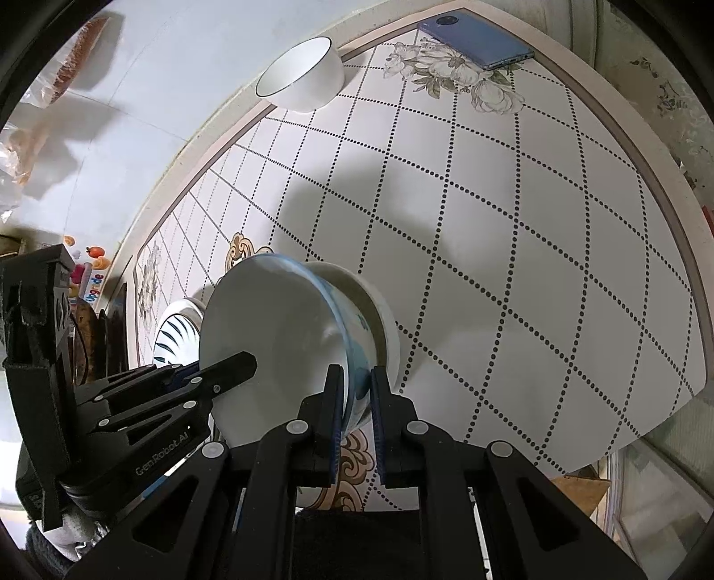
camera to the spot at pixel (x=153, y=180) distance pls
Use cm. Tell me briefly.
The camera sees the spot at pixel (x=153, y=180) at a depth of 40.4 centimeters.

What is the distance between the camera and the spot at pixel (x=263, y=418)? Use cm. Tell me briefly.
From where the picture was taken, the spot at pixel (x=263, y=418) is about 15.7 centimeters away.

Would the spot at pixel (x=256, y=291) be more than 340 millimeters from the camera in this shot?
no

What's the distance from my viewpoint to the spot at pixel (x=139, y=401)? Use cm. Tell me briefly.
From where the picture was taken, the spot at pixel (x=139, y=401) is about 12.6 centimeters away.

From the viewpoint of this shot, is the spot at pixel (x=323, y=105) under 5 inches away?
no

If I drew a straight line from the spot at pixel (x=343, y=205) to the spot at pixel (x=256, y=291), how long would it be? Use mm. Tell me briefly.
Between the spot at pixel (x=343, y=205) and the spot at pixel (x=256, y=291), the distance is 122 millimeters.

